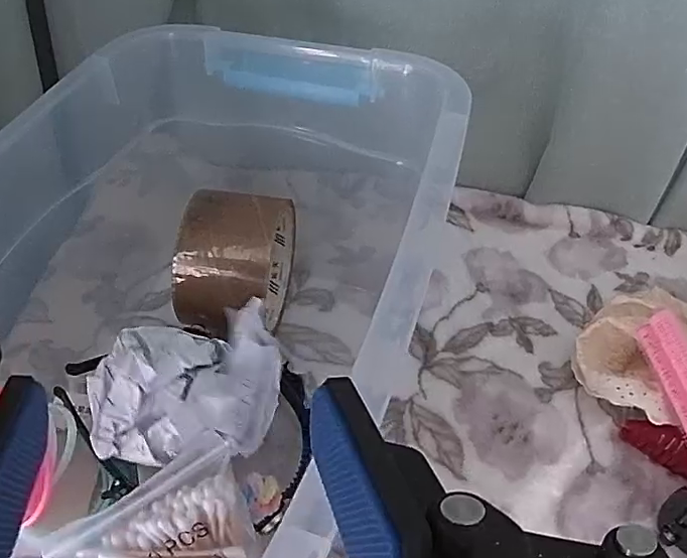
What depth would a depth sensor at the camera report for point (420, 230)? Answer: About 22cm
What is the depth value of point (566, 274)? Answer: About 44cm
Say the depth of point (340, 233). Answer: About 46cm
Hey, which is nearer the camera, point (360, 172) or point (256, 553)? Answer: Point (256, 553)
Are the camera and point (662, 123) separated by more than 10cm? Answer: Yes
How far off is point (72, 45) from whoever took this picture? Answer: About 42cm
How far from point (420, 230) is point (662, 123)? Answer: About 26cm
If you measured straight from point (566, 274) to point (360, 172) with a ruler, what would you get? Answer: About 18cm
